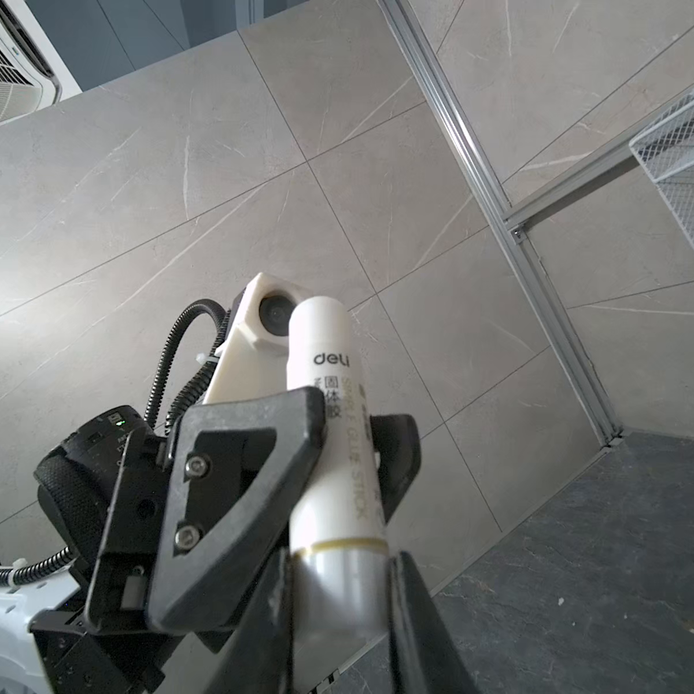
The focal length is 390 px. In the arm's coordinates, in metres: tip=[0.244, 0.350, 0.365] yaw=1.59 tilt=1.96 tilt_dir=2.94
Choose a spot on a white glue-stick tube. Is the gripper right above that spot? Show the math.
White glue-stick tube: pixel (336, 524)
Going straight down, the gripper lands at: (340, 569)
Offset right in the picture ≈ 0.006 m
Offset up in the picture ≈ -0.005 m, ignoring height (the point only appears above the landing spot because of the viewpoint)
Picture right, in the arm's axes = (cos(yaw), sin(yaw)) = (cos(1.59), sin(1.59)) = (-0.019, 1.000)
Picture up, in the arm's axes = (-sin(yaw), cos(yaw)) = (-1.000, -0.019)
Move = offset right × picture right + offset up × picture up = 0.006 × (-0.019, 1.000) + (-0.005) × (-1.000, -0.019) = (0.005, 0.006) m
New position = tip + move = (0.244, 0.350) + (0.005, 0.006) = (0.249, 0.356) m
Length of the move = √(0.005² + 0.006²) = 0.008 m
Lined up (within 0.02 m)? 0.008 < 0.02, so yes
